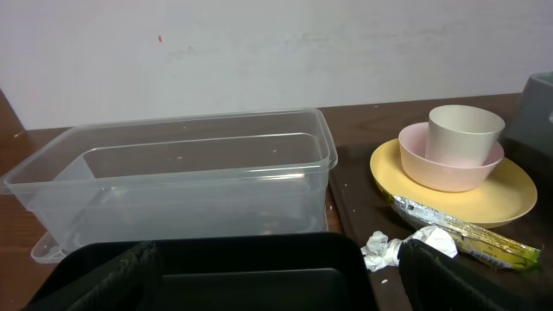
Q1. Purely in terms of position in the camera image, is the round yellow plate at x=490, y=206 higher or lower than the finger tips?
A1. higher

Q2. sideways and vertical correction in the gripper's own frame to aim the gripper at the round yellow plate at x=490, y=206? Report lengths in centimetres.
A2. right: 24.4 centimetres, down: 12.0 centimetres

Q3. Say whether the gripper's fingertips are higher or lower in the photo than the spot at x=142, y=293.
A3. higher

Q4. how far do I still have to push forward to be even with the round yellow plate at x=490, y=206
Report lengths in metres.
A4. 0.192 metres

